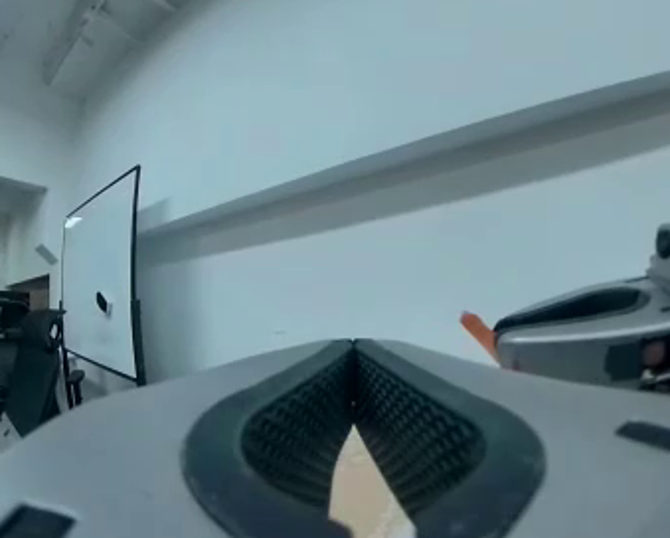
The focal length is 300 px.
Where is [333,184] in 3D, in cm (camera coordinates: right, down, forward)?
(-0.8, -28.9, 100.5)

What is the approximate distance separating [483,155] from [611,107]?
425 mm

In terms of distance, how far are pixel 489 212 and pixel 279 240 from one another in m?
0.75

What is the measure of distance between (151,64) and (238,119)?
1.21 m

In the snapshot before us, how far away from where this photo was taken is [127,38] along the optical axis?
5.340ft

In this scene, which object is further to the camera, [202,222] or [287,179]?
[202,222]

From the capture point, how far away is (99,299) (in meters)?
1.22

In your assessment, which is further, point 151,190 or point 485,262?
point 151,190

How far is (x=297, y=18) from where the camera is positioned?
922 mm

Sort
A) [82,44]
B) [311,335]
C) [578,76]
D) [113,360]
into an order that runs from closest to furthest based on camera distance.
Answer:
[578,76], [311,335], [113,360], [82,44]

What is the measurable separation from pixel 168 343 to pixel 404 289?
1.31m

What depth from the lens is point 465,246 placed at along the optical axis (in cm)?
82.5

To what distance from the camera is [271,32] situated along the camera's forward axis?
3.237ft

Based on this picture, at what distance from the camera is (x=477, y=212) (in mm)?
801

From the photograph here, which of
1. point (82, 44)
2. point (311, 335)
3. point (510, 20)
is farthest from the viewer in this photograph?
point (82, 44)

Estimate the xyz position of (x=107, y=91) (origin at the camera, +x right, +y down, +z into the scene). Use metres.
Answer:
(-1.964, -1.365, 1.871)

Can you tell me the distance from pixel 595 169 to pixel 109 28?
3042 mm

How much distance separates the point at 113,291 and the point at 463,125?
1.51 meters

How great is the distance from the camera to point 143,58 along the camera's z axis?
5.170 feet

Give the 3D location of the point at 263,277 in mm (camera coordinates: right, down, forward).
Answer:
(-280, 40, 1187)

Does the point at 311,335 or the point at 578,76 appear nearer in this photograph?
the point at 578,76

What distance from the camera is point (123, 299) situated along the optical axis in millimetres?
1151

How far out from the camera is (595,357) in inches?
4.65
